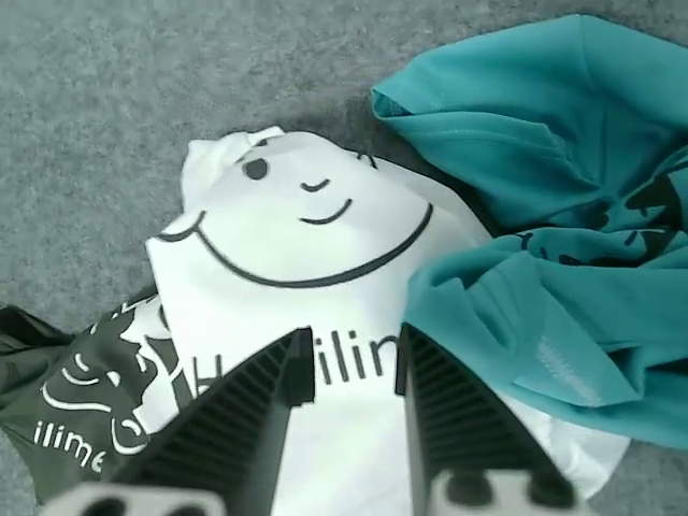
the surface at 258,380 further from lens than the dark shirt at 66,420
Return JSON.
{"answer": false}
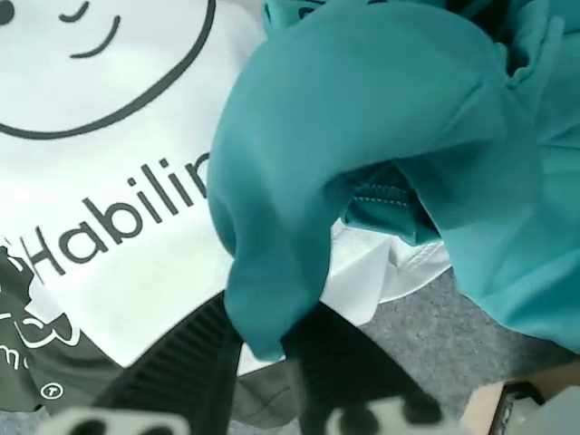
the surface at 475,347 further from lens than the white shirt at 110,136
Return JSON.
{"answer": true}
